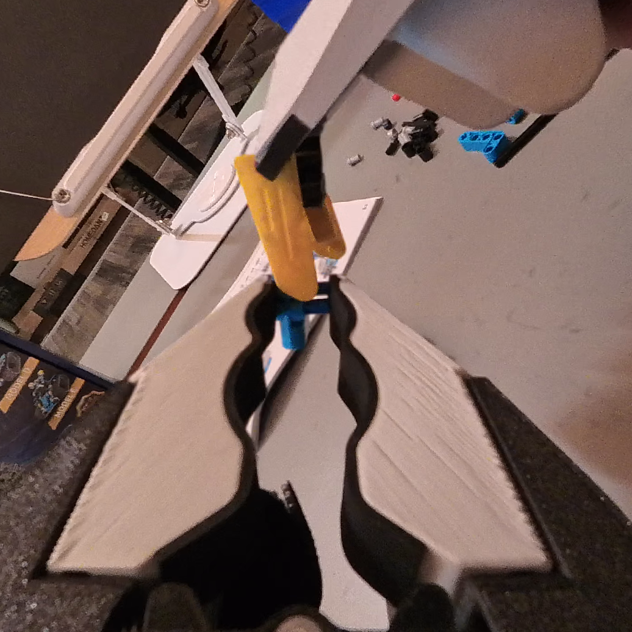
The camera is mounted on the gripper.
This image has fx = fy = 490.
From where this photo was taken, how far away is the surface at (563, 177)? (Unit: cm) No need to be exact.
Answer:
24
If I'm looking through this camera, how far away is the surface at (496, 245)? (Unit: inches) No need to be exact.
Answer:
10
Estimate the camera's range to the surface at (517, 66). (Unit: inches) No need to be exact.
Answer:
4
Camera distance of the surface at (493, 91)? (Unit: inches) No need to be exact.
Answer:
4
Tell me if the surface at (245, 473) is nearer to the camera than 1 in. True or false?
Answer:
false
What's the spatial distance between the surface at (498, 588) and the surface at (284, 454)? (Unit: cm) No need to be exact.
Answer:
22
